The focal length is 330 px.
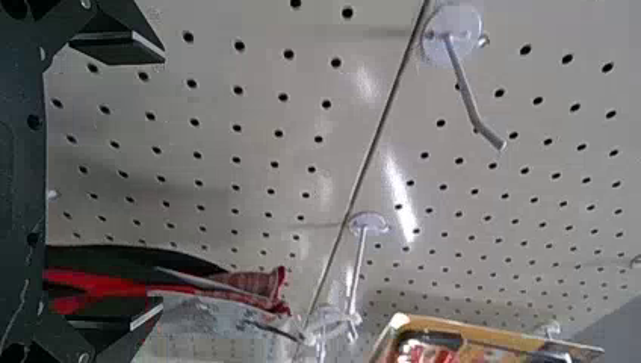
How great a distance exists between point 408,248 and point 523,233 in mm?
112

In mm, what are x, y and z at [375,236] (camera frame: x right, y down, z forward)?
(53, 55, 318)

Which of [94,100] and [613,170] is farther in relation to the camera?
[613,170]

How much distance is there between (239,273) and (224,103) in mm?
112

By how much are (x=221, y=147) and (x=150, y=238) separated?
139mm

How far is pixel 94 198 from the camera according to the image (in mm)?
274

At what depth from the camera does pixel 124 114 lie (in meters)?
0.220

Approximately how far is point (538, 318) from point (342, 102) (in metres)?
0.445

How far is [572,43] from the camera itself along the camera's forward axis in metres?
0.195

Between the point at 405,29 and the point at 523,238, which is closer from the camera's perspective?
the point at 405,29

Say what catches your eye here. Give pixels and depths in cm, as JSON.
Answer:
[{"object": "gloves", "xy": [99, 286], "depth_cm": 17.9}]

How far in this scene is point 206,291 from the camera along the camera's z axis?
0.195m

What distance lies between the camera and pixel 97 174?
0.839ft

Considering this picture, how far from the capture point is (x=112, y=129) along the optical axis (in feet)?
0.747

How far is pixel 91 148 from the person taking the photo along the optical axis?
0.782 feet

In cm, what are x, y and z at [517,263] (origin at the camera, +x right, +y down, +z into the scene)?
(21.6, 9.2, 35.6)

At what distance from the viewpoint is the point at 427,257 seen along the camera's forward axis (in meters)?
0.345

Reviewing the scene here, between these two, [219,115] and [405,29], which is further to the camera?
[219,115]
